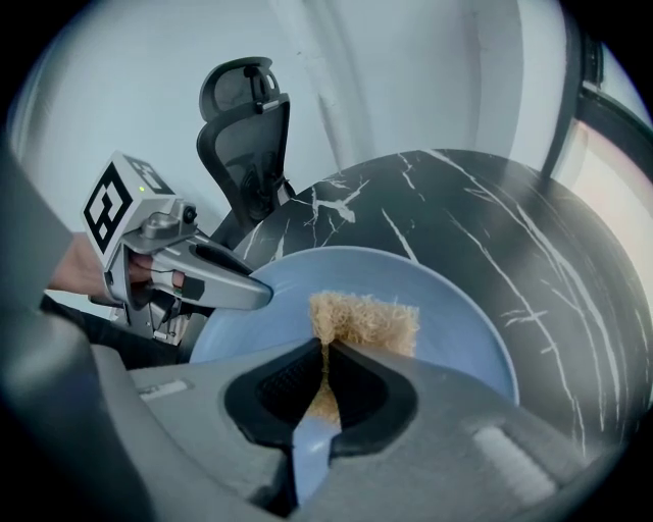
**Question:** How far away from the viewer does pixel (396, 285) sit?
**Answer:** 10.3 cm

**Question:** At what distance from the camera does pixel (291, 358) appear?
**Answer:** 7.4 cm

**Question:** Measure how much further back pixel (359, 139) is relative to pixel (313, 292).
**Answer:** 63.6 cm

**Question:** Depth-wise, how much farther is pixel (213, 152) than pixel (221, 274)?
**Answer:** 18.5 cm

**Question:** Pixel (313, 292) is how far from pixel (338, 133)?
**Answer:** 79.5 cm

